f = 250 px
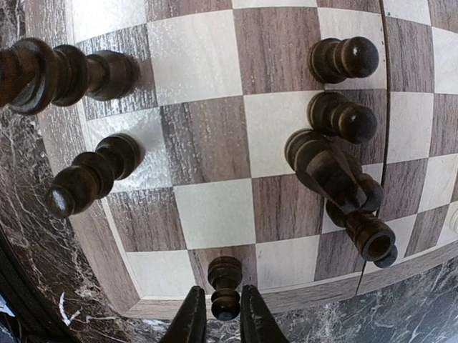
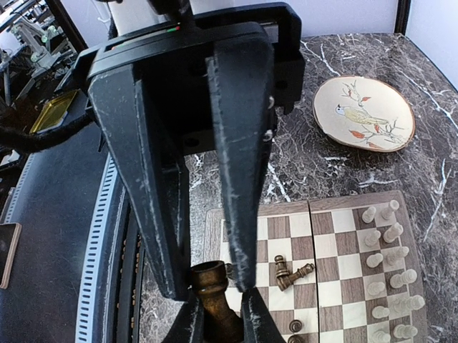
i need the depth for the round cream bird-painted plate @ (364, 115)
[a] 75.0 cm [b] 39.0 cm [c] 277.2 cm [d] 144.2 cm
b
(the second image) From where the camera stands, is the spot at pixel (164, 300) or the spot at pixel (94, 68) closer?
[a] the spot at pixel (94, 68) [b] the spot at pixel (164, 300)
a
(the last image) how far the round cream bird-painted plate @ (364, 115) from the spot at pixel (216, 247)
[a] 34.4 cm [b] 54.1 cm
a
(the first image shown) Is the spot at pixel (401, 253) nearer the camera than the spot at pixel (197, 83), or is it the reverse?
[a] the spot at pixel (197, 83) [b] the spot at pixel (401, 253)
a
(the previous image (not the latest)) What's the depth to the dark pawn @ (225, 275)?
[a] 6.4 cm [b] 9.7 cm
b
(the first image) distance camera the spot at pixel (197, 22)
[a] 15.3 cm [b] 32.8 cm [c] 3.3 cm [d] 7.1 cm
d
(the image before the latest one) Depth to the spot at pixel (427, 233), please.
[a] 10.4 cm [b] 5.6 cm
a
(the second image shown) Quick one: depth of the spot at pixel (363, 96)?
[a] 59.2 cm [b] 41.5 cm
b
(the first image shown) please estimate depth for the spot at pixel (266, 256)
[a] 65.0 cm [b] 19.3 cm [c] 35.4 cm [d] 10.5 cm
d
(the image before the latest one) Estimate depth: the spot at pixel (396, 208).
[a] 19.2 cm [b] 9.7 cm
b
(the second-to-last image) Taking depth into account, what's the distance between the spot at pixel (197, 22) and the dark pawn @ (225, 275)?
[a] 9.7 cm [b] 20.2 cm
a
